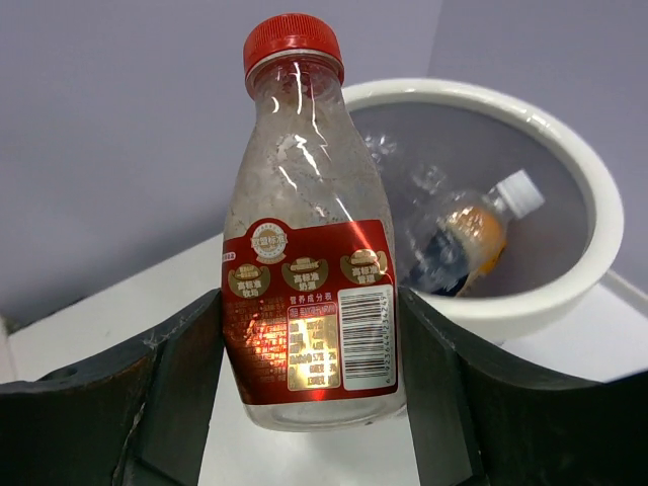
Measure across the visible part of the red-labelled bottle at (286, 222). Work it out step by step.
True size ≈ 5.9 cm
Edge pixels: (225, 227), (390, 215)
Size in pixels = sqrt((390 - 225)^2 + (227 - 215)^2) = 165 px
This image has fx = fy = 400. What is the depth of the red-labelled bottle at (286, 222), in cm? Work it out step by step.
Distance from the camera = focal length * true size / size in pixels = 400 * 5.9 / 165 = 14.3 cm
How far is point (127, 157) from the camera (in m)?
0.485
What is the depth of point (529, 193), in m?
0.310
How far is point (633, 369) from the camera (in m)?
0.486
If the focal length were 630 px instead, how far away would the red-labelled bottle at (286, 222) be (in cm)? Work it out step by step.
Distance from the camera = focal length * true size / size in pixels = 630 * 5.9 / 165 = 22.5 cm
